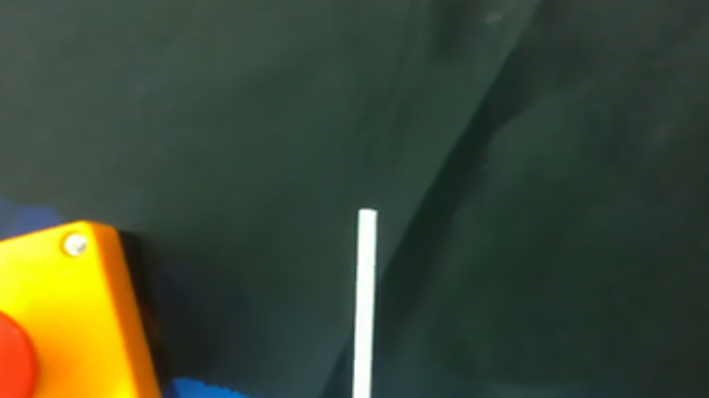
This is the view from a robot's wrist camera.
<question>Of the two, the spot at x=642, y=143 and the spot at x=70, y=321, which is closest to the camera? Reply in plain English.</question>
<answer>The spot at x=70, y=321 is nearer.</answer>
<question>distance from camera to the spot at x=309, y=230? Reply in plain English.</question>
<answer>34 cm from the camera.</answer>
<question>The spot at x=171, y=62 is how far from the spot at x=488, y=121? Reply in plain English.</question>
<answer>It comes to 12 cm.</answer>
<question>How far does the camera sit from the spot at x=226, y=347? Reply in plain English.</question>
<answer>34 cm or so.</answer>
